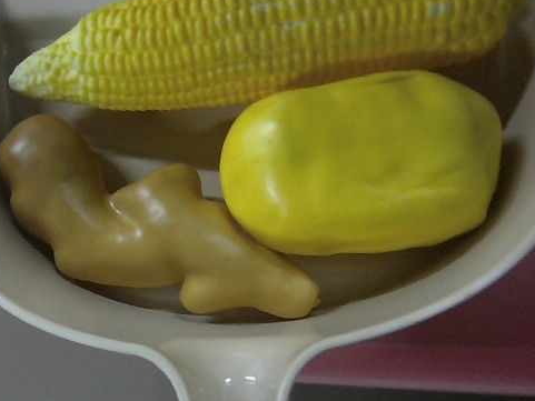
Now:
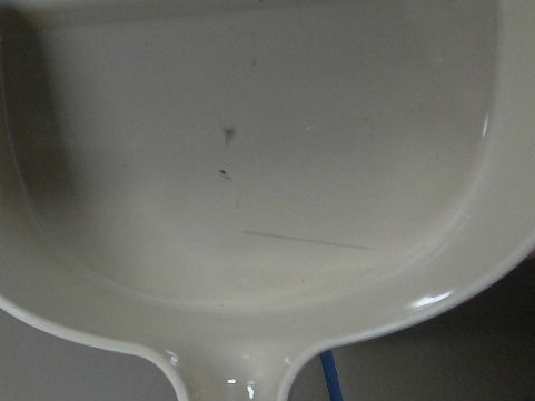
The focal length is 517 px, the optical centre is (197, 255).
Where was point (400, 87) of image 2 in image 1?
hidden
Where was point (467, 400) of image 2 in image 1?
out of view
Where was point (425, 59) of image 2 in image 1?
hidden
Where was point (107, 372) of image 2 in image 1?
out of view
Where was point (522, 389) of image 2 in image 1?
out of view
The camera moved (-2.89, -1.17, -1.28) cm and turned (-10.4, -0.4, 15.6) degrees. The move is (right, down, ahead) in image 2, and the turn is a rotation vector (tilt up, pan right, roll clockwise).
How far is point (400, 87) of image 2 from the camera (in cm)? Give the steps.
Same point in image 1: hidden, so can't triangulate
Depth by eye ≈ 20.0 cm
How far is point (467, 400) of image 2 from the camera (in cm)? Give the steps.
Same point in image 1: out of view, so can't triangulate
Depth by eye ≈ 39.6 cm
